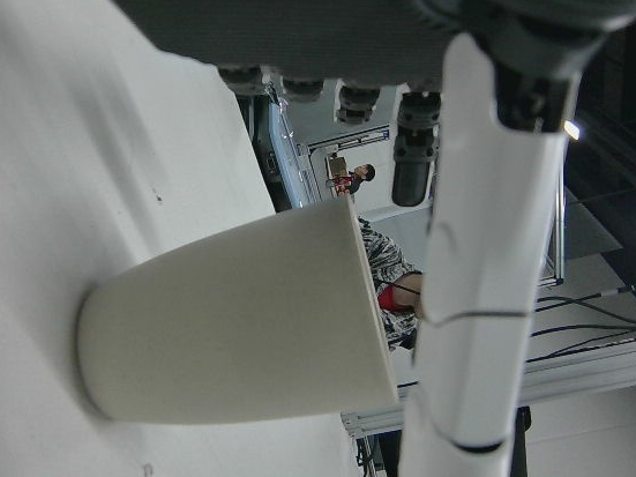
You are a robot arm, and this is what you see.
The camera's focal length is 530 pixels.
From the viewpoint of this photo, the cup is 167 millimeters away.
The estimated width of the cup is 66 millimeters.
